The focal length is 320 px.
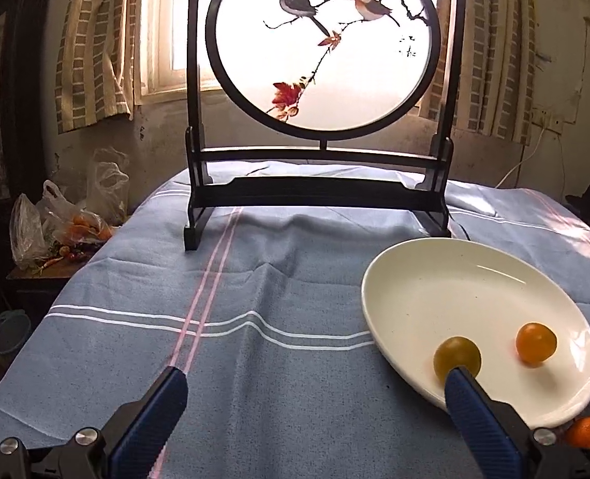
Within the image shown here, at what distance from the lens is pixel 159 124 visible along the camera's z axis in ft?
3.52

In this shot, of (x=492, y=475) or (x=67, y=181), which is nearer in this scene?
(x=492, y=475)

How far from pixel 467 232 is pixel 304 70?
0.34 m

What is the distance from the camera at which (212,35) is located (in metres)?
0.32

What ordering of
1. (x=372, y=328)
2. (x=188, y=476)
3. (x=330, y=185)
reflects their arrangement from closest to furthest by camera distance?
(x=188, y=476)
(x=372, y=328)
(x=330, y=185)

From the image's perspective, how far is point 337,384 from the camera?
0.715 ft

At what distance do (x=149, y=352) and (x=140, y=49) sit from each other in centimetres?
113.8

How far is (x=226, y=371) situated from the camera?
21.6 cm

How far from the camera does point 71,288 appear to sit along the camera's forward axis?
29.2cm

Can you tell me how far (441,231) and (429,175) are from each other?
9.2 centimetres

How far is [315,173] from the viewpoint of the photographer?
1.962ft

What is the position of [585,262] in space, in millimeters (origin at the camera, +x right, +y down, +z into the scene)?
(504, 18, 383)

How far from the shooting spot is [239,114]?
105.7cm

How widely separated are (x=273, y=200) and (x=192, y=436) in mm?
323

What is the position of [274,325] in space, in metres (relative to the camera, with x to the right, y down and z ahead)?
(-0.018, 0.073, 0.267)

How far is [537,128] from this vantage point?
0.94 metres

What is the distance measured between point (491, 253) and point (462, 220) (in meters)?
0.16

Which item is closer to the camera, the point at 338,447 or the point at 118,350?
the point at 338,447

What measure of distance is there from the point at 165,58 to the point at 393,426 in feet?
4.28

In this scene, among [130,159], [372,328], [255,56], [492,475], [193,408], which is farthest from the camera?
[130,159]

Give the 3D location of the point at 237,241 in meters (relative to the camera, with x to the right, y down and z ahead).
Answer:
(-0.071, 0.001, 0.390)

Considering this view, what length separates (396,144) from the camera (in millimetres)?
1073

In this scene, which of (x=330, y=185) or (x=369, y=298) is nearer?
(x=369, y=298)
